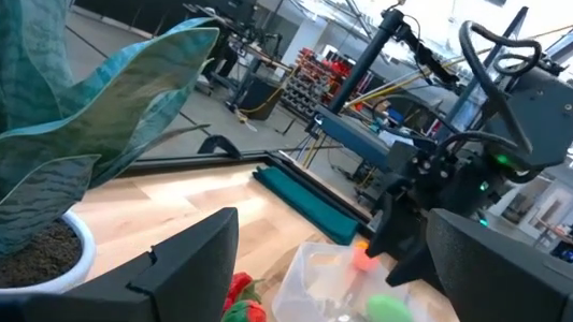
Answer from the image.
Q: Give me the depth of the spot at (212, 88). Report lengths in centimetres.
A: 487.8 cm.
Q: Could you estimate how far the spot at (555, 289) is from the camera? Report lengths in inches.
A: 2.3 in.
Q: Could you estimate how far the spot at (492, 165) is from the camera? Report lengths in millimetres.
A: 306 mm.
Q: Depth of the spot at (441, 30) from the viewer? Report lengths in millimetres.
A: 4464 mm.
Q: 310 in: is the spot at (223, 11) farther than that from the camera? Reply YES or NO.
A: NO.
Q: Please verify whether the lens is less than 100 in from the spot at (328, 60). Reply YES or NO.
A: NO.
